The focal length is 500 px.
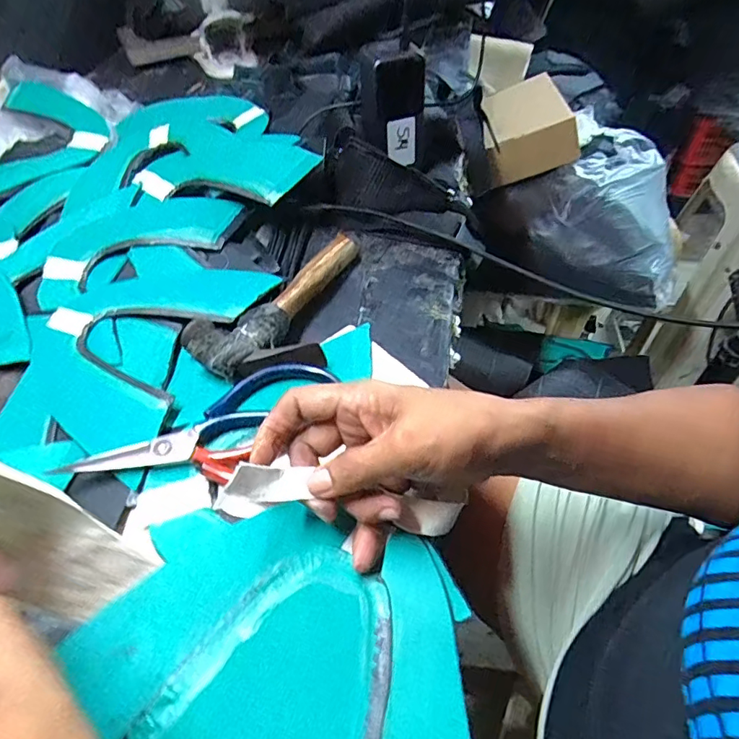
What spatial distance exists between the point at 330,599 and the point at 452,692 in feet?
0.240

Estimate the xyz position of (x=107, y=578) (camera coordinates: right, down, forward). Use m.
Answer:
(-0.134, 0.107, 0.255)

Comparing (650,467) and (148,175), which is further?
(148,175)

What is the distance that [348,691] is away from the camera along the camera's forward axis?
23.8 cm

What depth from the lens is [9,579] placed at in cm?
22.4

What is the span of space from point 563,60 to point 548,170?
46.7 cm

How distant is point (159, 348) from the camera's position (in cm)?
40.7

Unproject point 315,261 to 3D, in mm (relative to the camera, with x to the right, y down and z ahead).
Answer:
(-49, -98, 452)

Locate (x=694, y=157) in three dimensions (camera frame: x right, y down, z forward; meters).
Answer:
(1.032, -0.672, 1.583)

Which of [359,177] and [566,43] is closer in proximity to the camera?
[359,177]

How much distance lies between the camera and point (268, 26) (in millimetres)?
815

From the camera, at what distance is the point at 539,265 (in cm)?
85.4

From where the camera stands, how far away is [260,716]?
0.231m

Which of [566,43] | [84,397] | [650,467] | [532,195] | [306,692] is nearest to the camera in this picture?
[306,692]

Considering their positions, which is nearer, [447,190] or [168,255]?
[168,255]

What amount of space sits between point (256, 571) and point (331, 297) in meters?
0.260

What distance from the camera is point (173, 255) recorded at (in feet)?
1.525

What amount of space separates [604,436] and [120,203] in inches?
19.39

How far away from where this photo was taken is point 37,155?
570 millimetres

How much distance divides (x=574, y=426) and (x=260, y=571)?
18.9 cm

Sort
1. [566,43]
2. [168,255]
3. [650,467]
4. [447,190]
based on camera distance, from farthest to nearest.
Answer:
1. [566,43]
2. [447,190]
3. [168,255]
4. [650,467]

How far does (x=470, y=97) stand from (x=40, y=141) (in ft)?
1.649

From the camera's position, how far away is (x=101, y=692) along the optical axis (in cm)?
23.2
